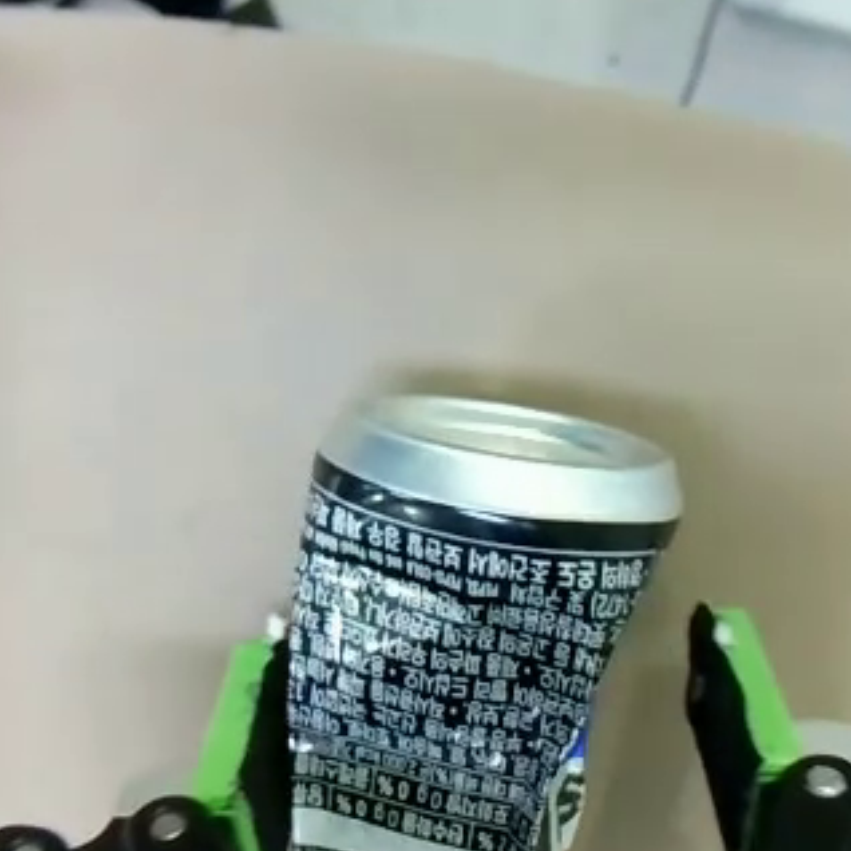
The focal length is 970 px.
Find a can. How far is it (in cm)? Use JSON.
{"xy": [483, 539], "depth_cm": 11.6}
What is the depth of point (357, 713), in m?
0.123
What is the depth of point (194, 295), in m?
0.147
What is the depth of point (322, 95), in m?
0.142
